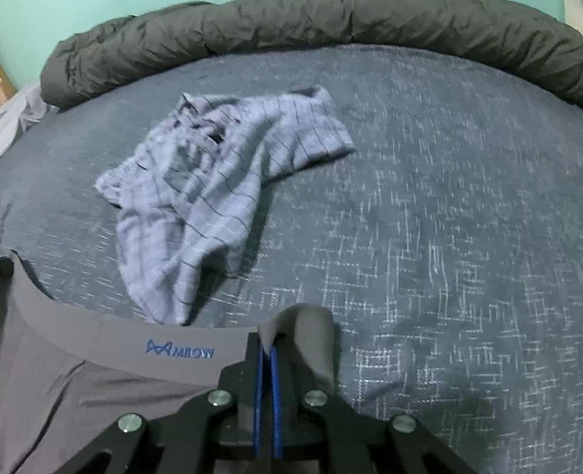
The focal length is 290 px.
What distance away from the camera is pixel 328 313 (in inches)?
5.34

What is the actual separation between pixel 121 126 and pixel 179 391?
16.43 inches

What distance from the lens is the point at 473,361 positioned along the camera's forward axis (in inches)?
4.63

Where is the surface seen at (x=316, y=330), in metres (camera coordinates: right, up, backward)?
(0.012, -0.043, -0.128)

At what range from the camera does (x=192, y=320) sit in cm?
15.1

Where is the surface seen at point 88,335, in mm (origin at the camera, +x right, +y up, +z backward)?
(-131, -61, -143)

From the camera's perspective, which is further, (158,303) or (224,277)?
(224,277)

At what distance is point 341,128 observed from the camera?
241 millimetres

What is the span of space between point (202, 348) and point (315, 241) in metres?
0.093

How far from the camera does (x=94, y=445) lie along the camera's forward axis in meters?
0.045

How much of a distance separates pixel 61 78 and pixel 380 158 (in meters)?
0.886

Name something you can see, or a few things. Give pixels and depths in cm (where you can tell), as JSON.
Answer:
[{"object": "crumpled blue checked garment", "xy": [214, 211], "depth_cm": 17.5}, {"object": "rolled dark grey duvet", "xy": [335, 21]}]

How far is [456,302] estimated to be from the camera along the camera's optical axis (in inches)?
5.53

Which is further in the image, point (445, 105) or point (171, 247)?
point (445, 105)

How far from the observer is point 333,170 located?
225 millimetres

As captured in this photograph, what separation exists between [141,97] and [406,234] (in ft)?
1.762

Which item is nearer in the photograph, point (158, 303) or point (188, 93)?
point (158, 303)

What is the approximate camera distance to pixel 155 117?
365 millimetres
